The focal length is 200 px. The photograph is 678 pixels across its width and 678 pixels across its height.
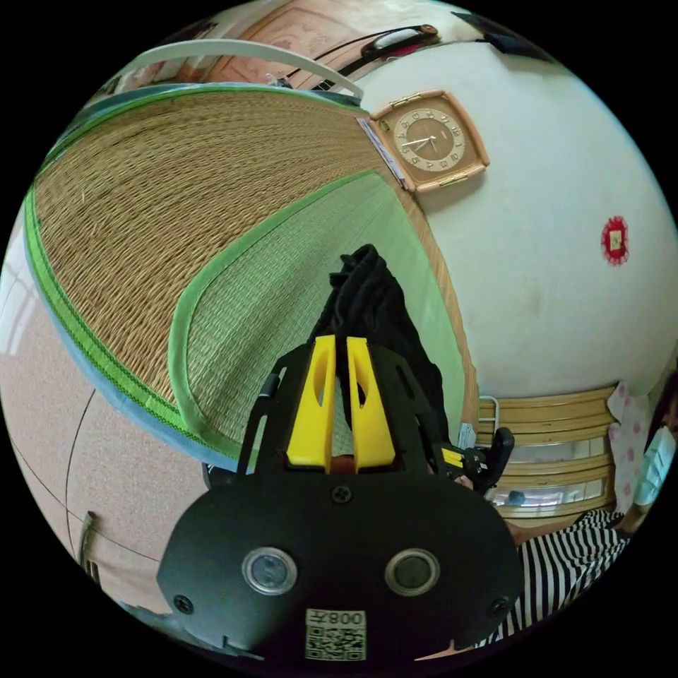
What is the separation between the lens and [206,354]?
14.2 centimetres

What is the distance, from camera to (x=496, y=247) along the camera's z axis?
2.426 feet

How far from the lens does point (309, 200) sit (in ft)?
0.845

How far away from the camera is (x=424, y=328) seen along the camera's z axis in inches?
22.19

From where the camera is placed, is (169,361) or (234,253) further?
(234,253)

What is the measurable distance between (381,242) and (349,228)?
4.91 inches

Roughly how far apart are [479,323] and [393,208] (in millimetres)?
1081

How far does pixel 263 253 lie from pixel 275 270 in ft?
0.076

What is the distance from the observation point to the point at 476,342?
4.330ft

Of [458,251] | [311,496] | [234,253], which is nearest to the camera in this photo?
[311,496]

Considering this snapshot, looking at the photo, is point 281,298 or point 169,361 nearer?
point 169,361

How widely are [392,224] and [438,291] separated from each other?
39.7 cm

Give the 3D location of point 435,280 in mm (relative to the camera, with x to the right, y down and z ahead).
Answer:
(389, -272, 738)

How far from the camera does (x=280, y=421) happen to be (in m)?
0.072

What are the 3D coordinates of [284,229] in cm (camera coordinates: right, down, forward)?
(-7.1, -14.7, 21.9)

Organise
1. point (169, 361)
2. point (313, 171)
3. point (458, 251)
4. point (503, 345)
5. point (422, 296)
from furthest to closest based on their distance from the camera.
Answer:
point (503, 345) > point (458, 251) > point (422, 296) > point (313, 171) > point (169, 361)

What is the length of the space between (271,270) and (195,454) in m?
0.199

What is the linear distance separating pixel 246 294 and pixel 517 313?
145.1 cm

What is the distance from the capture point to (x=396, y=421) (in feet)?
0.240

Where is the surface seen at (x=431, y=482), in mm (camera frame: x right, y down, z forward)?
(28, 42, 48)

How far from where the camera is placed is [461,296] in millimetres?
1088

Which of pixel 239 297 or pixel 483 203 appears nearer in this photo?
pixel 239 297

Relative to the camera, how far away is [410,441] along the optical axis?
0.215 ft
